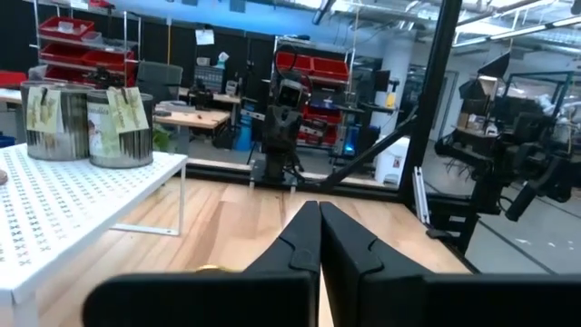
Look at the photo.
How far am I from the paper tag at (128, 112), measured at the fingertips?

roughly 325 mm

